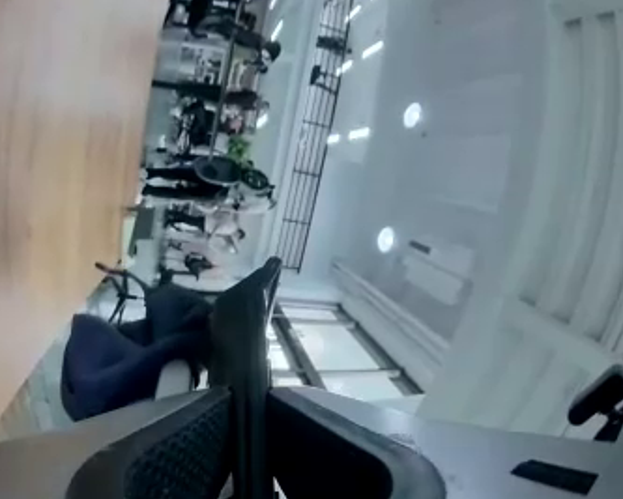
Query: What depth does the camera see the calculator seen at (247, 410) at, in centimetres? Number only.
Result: 9.3
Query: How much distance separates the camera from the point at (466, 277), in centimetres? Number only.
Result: 465.0
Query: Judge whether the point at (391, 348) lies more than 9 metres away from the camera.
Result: no
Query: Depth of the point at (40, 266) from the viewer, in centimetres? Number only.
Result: 28.1
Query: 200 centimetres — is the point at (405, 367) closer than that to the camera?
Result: no
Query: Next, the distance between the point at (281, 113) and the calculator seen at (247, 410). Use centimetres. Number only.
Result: 668.1
